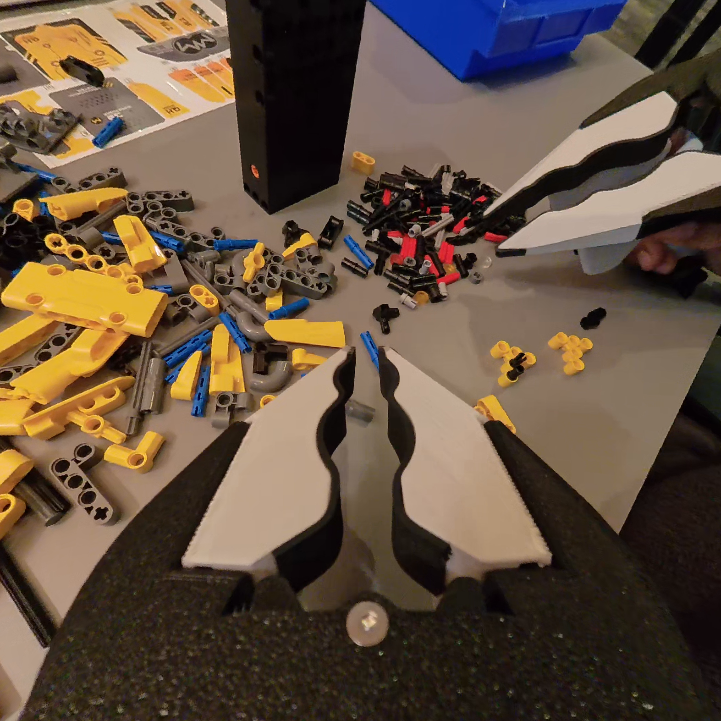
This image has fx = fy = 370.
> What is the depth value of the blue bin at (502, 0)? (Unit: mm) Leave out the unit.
284
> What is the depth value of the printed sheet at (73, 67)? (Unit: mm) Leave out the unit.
243
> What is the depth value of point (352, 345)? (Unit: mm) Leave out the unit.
195
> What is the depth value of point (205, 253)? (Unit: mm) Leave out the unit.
193
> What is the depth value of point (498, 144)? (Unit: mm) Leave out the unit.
311
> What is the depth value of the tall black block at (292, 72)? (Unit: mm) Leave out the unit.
173
